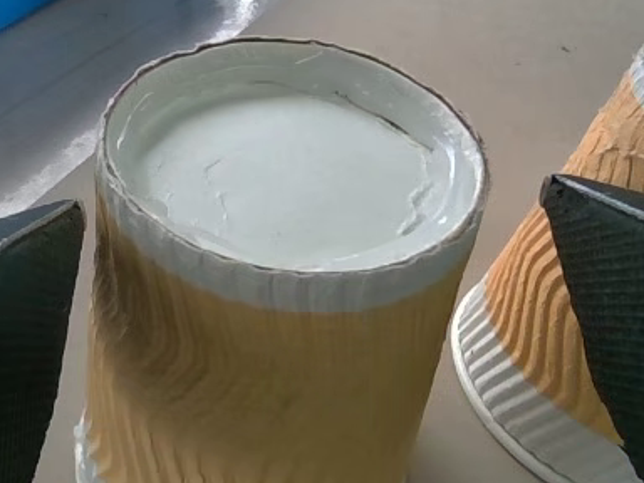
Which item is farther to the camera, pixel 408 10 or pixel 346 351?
pixel 408 10

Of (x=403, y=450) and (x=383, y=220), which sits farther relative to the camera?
(x=403, y=450)

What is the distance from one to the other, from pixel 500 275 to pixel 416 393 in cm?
6.5

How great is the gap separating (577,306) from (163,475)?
6.6 cm

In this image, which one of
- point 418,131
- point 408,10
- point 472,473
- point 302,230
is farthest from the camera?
point 408,10

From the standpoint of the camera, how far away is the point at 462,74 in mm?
275

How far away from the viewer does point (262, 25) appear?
11.22 inches

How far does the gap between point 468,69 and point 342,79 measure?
0.602 feet

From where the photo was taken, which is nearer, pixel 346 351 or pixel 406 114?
pixel 346 351

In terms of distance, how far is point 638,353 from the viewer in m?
0.083

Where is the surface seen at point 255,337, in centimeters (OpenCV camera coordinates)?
(-0.8, 1.2, 8.2)

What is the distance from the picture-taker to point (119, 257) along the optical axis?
86 mm

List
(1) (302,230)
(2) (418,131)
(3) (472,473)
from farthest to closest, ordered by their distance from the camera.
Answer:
1. (3) (472,473)
2. (2) (418,131)
3. (1) (302,230)

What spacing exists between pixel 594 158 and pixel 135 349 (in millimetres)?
94

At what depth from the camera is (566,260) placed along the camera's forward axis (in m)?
0.106

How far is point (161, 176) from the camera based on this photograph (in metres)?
0.089

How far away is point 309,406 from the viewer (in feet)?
0.297

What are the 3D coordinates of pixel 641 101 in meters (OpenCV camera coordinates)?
(0.057, -0.025, 0.123)

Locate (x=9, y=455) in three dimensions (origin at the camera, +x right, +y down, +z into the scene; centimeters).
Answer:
(-3.4, 2.3, 7.1)

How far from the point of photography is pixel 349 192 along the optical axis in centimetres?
9.2

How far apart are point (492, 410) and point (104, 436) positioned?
3.66 inches

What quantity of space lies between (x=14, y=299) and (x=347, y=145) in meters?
0.052

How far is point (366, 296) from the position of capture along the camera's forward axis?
8.1 cm
